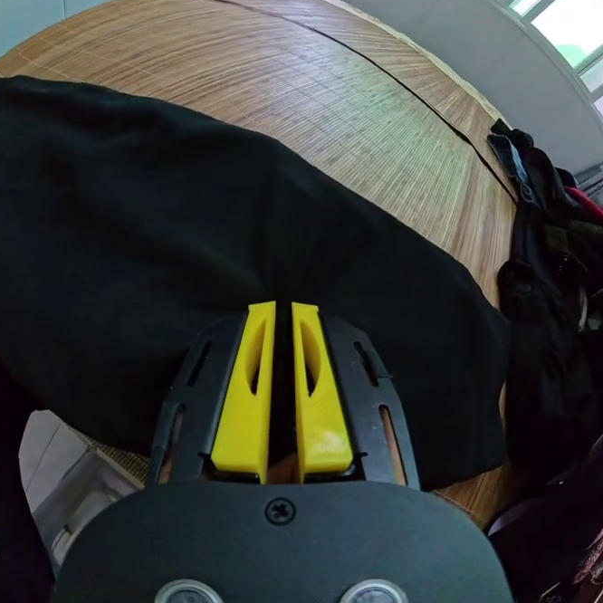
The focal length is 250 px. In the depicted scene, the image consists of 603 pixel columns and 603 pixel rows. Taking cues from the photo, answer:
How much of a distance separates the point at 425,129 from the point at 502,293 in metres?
0.333

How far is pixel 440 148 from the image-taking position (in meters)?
0.385

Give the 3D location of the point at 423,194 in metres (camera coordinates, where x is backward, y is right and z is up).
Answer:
(-0.315, 0.171, 0.151)

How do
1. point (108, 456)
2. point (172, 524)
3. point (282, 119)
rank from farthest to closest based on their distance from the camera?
point (282, 119)
point (108, 456)
point (172, 524)

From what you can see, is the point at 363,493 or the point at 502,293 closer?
the point at 363,493

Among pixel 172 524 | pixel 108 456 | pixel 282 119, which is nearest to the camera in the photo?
pixel 172 524

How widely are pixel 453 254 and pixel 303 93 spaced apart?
1.007ft

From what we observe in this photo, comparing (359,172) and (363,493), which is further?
(359,172)

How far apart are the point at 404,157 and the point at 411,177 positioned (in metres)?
0.039

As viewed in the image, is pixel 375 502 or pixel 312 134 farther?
pixel 312 134

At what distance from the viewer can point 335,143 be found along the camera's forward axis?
0.921ft

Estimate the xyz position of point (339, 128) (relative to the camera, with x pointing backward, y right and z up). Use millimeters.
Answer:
(-295, 54, 234)

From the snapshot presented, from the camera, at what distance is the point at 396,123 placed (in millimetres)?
355

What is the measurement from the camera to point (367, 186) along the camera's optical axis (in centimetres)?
27.6

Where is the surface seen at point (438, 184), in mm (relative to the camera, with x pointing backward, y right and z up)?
(-341, 215, 185)

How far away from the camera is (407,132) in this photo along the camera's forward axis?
35.9 centimetres

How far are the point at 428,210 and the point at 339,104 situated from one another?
0.207 metres

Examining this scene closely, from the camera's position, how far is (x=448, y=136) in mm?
424

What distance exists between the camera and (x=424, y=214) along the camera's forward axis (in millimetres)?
302

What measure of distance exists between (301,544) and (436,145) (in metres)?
0.550

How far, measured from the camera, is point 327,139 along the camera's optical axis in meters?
0.277

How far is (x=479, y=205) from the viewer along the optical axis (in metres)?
0.378
